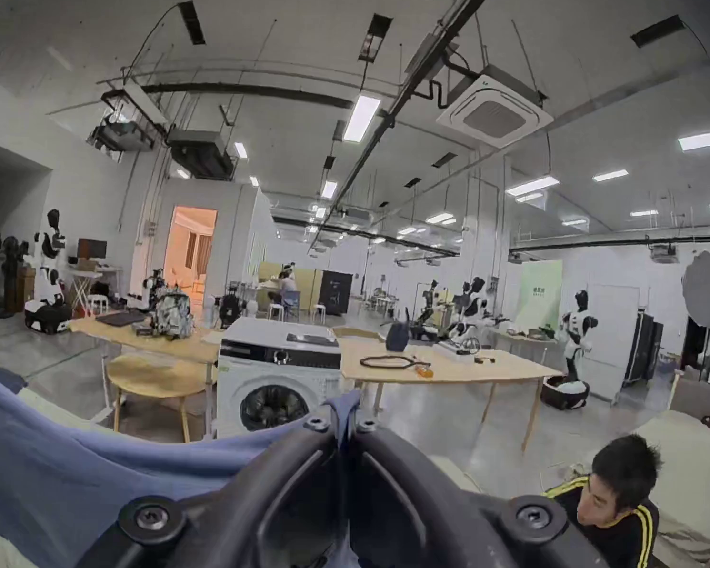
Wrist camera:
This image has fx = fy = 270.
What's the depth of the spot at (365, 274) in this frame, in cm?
870.3 cm.
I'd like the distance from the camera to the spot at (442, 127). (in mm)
5656 mm.
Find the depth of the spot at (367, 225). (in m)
8.972 m.
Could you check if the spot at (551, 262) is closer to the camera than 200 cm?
Nope.
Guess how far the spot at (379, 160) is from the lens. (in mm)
8091 mm.
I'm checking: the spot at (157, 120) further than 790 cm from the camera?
Nope.
